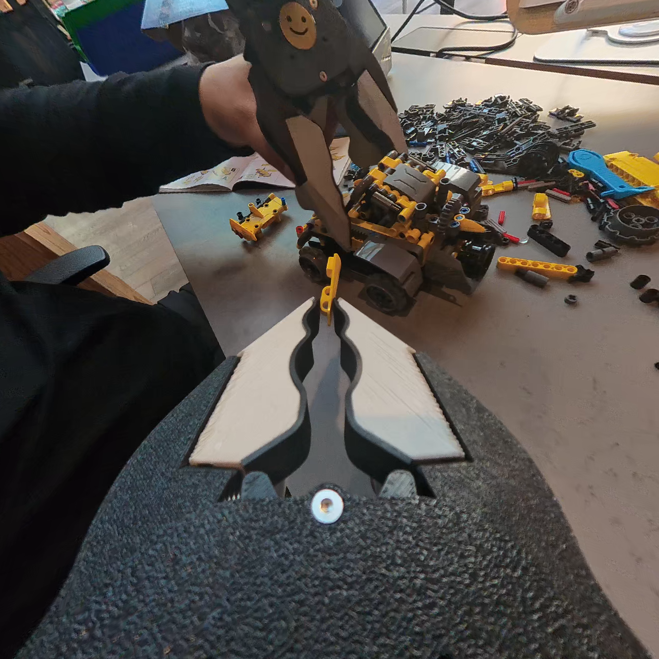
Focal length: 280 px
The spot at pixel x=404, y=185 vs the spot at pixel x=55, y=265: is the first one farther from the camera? no
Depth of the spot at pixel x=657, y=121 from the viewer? 293mm
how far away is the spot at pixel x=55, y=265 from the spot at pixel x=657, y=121 857mm
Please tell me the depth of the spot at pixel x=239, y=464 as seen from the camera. 63mm
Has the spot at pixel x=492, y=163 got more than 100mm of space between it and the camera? yes
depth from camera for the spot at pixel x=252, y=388 82mm
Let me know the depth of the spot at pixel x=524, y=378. 195mm
